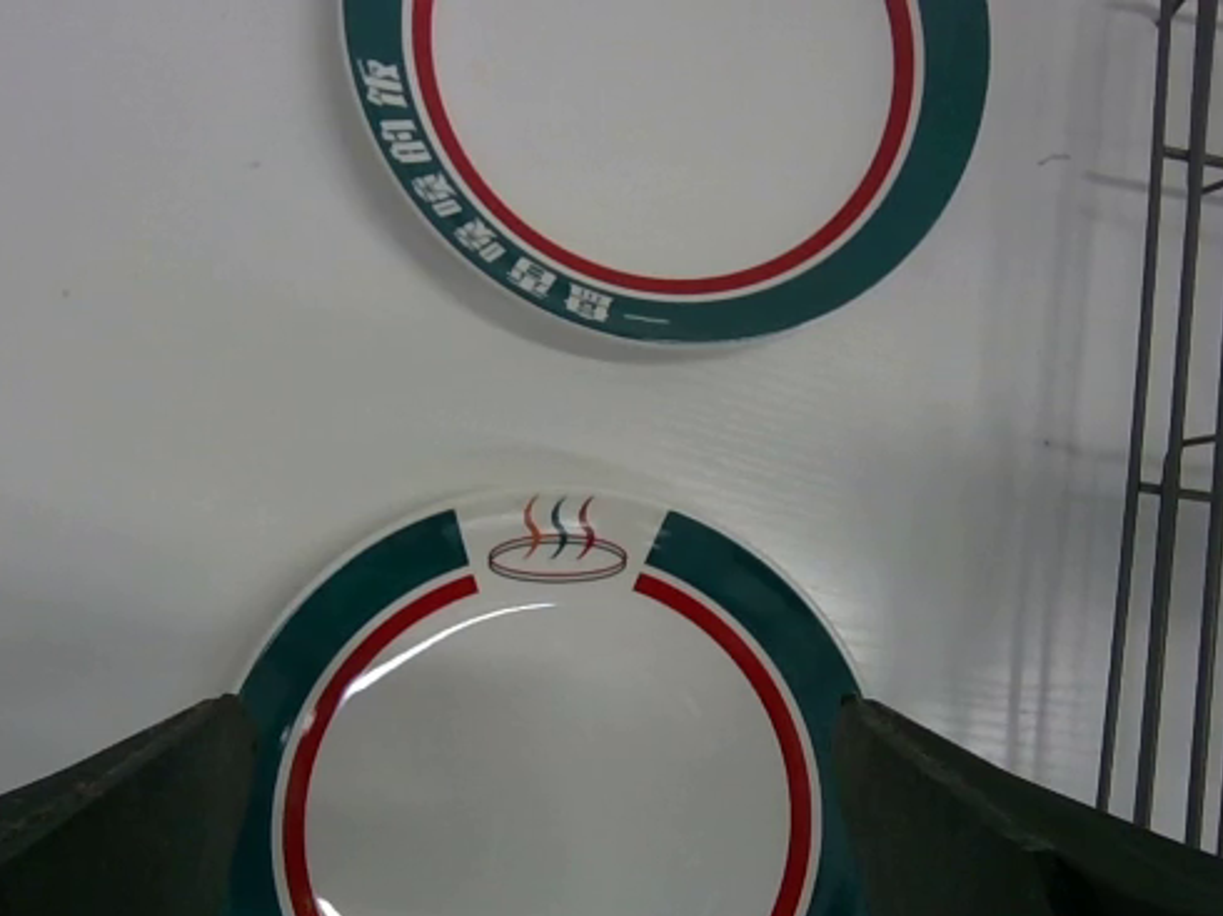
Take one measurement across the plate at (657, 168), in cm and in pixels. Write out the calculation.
Actual size ≈ 17.5 cm
Edges: (393, 170), (962, 170)
Apparent size = 962 − 393 = 569 px
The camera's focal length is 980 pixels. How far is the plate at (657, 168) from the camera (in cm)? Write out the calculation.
Depth = focal length × actual size / apparent size = 980 × 17.5 / 569 = 30.1 cm
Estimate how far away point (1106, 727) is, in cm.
31.8
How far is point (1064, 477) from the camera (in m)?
0.320
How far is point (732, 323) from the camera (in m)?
0.294
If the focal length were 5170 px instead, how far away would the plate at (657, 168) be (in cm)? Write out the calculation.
Depth = focal length × actual size / apparent size = 5170 × 17.5 / 569 = 159.0 cm
